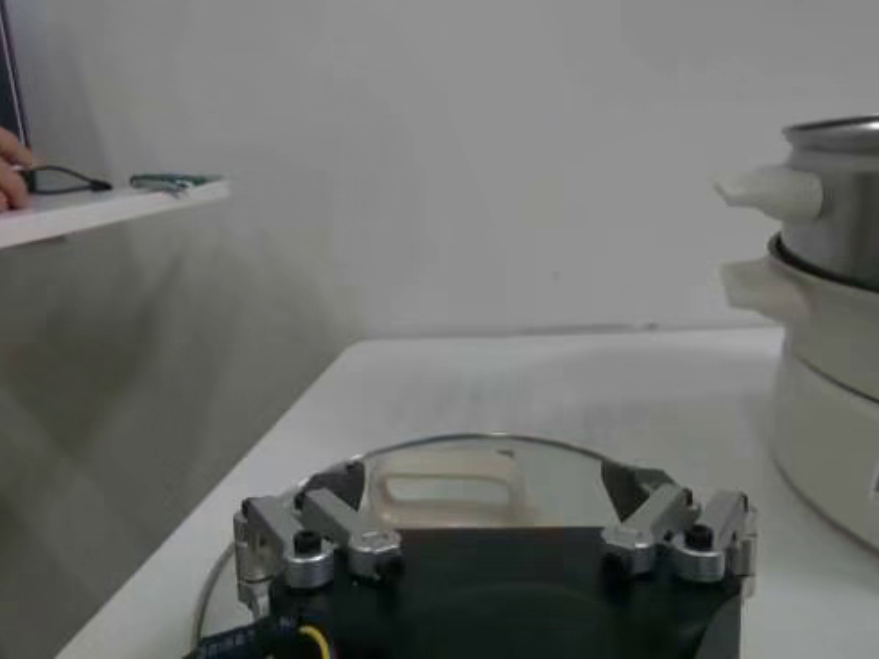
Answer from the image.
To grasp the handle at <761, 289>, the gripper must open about 1in.
